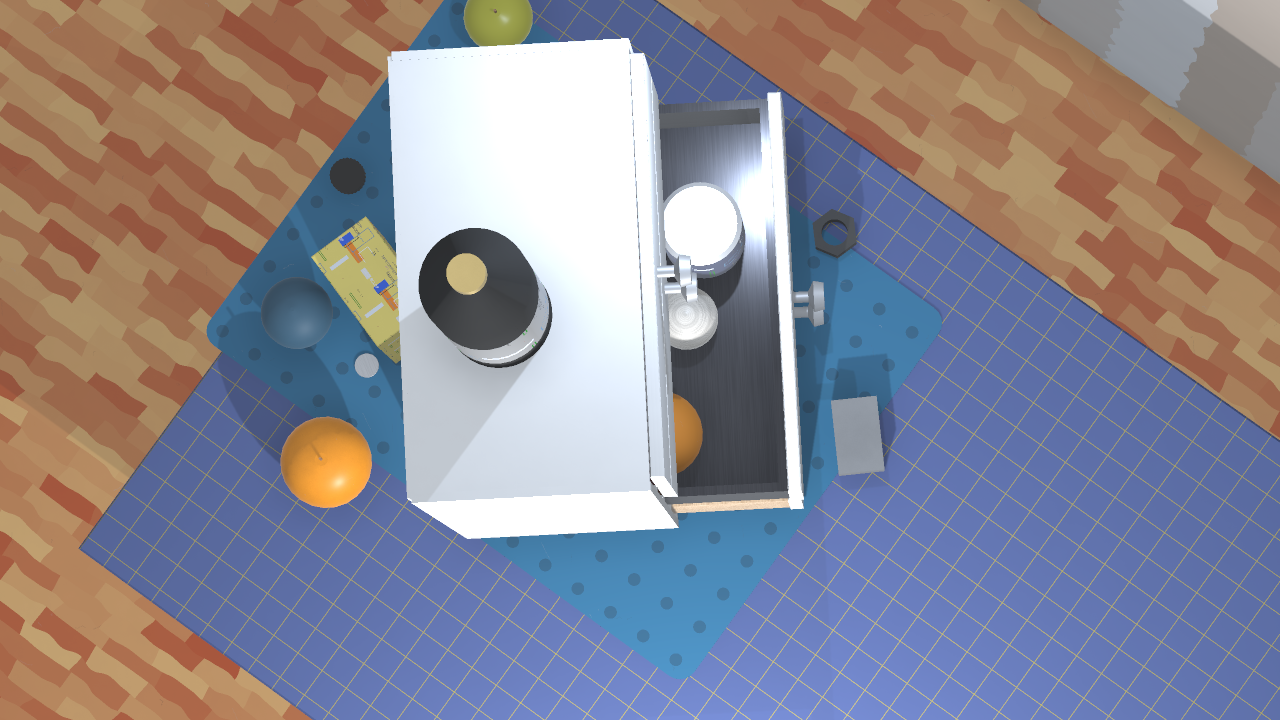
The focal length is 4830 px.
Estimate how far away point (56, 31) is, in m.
5.33
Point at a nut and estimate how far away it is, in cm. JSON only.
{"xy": [828, 219], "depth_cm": 447.1}
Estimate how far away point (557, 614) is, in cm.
447.2
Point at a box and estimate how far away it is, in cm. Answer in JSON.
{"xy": [366, 282], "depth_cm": 434.2}
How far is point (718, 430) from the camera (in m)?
4.34
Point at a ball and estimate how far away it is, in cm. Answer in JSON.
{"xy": [691, 320], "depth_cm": 429.3}
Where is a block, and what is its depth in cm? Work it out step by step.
Location: (857, 435)
Opposite edges: (853, 398), (861, 473)
Apparent size = √((861 - 853)² + (473 - 398)²) = 75 px
Physical size ≈ 7.0 cm
Depth = focal length · physical size / apparent size = 4830 · 7.0 / 75 = 450.8 cm
